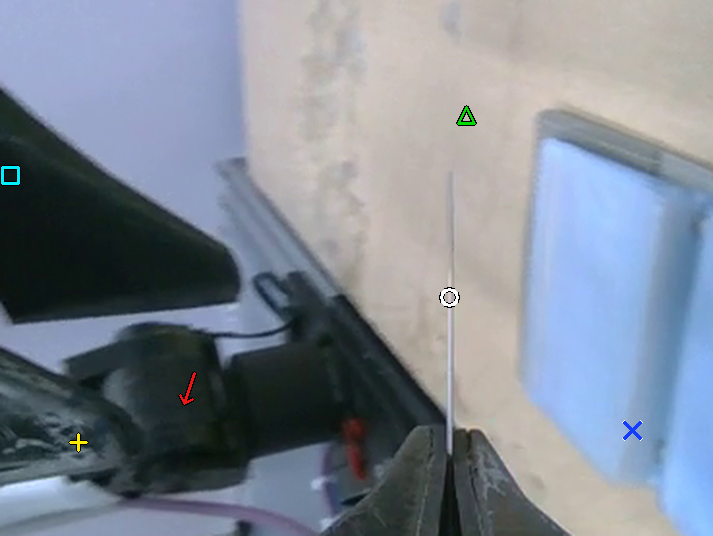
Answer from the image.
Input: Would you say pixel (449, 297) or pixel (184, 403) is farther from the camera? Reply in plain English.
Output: That's pixel (184, 403).
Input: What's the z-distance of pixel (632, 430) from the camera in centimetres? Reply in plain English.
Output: It's about 24.1 centimetres away.
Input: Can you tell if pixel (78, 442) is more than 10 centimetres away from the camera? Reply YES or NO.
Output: YES
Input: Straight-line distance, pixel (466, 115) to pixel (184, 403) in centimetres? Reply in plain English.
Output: I'd say 21.6 centimetres.
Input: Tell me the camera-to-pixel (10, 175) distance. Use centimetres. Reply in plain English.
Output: About 21.8 centimetres.
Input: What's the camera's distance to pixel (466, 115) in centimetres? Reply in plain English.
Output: Somewhere near 33.6 centimetres.
